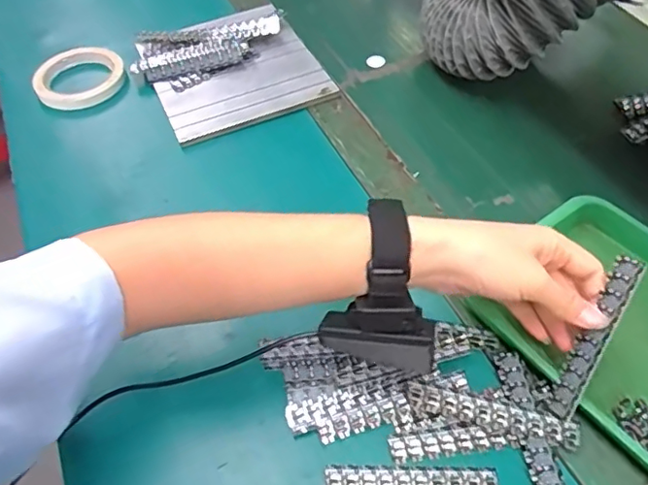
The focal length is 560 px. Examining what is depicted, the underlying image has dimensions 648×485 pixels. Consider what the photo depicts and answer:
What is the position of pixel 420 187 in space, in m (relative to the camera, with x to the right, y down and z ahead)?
(0.089, -0.051, 0.527)

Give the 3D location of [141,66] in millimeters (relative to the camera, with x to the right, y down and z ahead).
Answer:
(-208, -201, 623)

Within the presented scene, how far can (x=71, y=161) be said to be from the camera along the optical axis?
1.831ft

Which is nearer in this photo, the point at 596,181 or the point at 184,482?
the point at 184,482

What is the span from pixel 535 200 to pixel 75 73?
0.53 m

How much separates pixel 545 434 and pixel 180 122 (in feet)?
1.42

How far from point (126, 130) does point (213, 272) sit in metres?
0.33

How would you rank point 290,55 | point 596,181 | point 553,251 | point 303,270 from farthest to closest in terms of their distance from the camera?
point 290,55 > point 596,181 > point 553,251 > point 303,270

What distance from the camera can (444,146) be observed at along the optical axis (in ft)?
1.83

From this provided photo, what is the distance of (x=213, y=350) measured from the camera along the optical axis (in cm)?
43.3

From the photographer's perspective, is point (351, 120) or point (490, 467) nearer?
point (490, 467)

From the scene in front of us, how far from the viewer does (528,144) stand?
0.57 m

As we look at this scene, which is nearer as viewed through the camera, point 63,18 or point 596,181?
point 596,181

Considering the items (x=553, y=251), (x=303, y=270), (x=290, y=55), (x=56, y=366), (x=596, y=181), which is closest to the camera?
(x=56, y=366)

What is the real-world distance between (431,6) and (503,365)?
38.8cm

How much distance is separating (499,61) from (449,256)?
303 mm

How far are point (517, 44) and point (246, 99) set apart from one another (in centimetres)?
27.2

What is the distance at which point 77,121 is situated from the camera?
1.966 feet

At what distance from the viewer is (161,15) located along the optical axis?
0.74m

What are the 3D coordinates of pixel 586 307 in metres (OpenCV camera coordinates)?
(0.162, 0.041, 0.361)

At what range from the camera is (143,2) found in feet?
2.44

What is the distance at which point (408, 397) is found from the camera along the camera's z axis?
0.39m

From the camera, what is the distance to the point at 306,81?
0.61 meters
